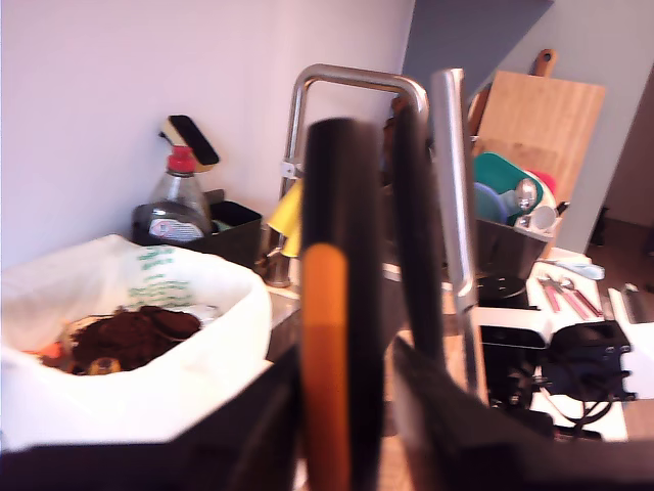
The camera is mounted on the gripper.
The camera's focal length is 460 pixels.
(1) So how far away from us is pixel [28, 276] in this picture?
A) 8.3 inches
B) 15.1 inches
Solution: B) 15.1 inches
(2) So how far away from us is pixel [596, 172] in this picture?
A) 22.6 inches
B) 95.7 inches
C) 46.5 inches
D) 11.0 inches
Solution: C) 46.5 inches
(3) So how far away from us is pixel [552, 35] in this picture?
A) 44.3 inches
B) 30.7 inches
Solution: A) 44.3 inches
